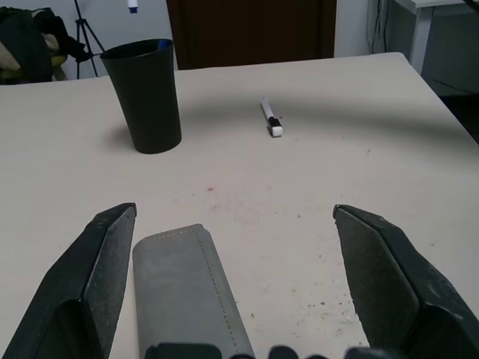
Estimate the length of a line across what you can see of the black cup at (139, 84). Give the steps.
True span ≈ 13.1 cm
Opposite edges: (136, 42), (146, 153)
Span in pixels = sqrt((146 - 136)^2 + (153 - 42)^2) = 111 px
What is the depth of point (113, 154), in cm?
43.0
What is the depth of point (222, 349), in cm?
17.1
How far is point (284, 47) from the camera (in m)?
2.037
